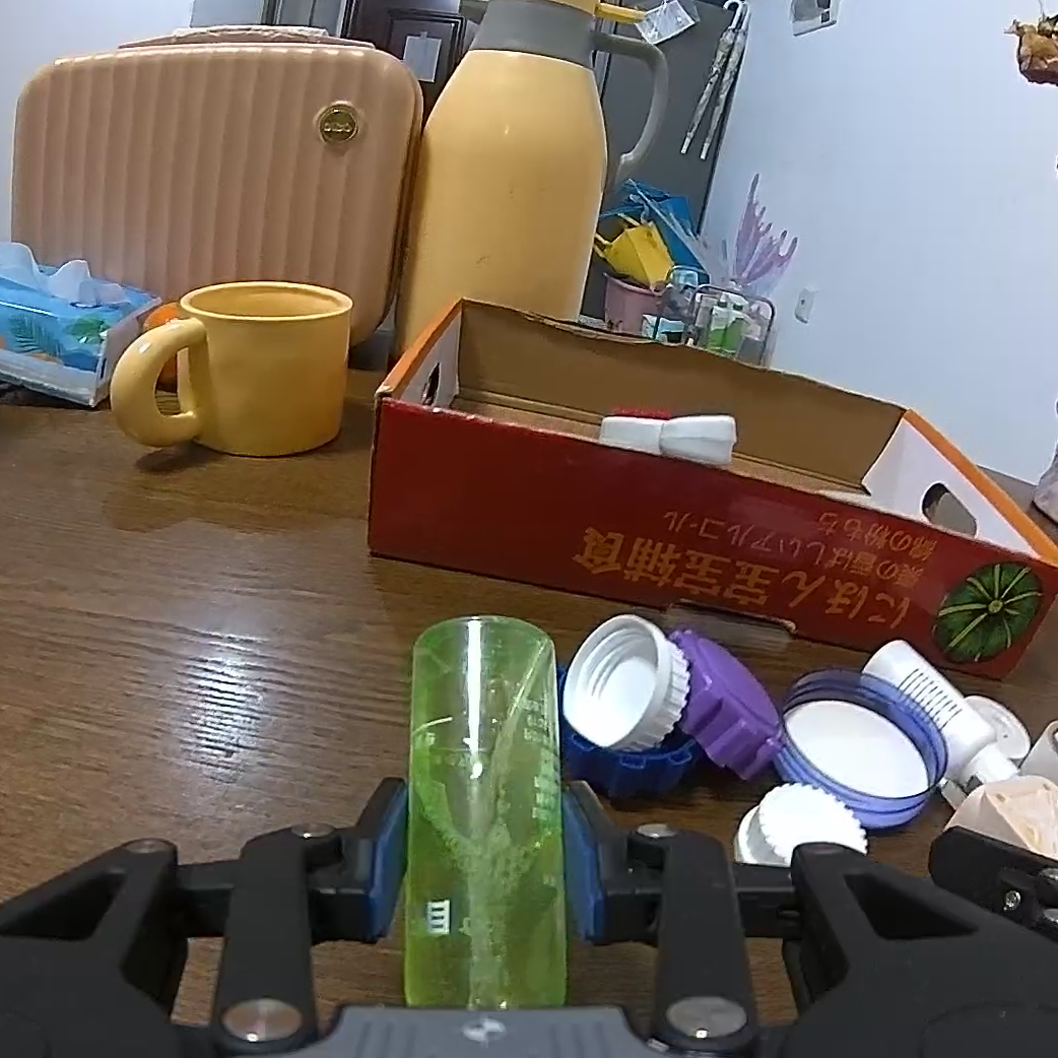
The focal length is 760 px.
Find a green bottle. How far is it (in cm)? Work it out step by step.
Location: (484, 830)
Edges: (408, 812), (560, 812)
Size in the image = 560 - 408 = 152 px
True size: about 2.8 cm
Distance from the camera = focal length * true size / size in the image = 760 * 2.8 / 152 = 14.0 cm
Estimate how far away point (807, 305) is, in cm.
172.9
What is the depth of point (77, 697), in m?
0.221
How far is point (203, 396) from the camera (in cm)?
36.5
